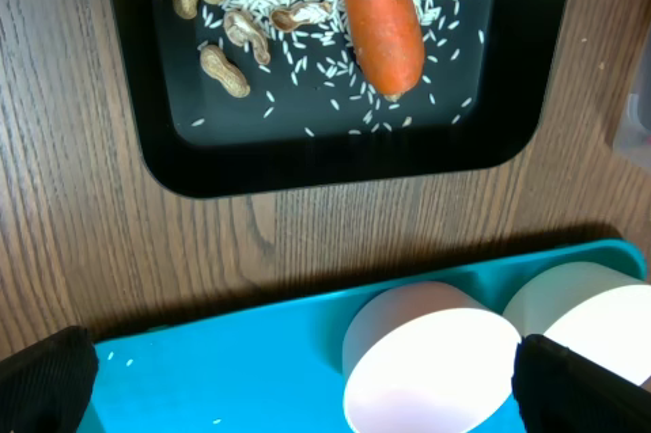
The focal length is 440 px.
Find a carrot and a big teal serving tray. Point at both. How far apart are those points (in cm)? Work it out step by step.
Carrot: at (381, 11), depth ~ 18.6 cm
Big teal serving tray: at (233, 375), depth ~ 30.1 cm
Offset in the image plane ~ 21.7 cm
Depth offset = 30.1 - 18.6 = 11.5 cm
Distance = sqrt(offset in the image plane**2 + depth offset**2) = sqrt(21.7**2 + 11.5**2) = 24.6 cm
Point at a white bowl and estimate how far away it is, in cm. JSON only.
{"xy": [605, 314], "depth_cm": 28.0}
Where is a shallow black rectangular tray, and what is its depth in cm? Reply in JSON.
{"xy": [245, 158], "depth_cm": 22.7}
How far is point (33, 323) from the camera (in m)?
0.257
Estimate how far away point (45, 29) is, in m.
0.192
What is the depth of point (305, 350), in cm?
30.4
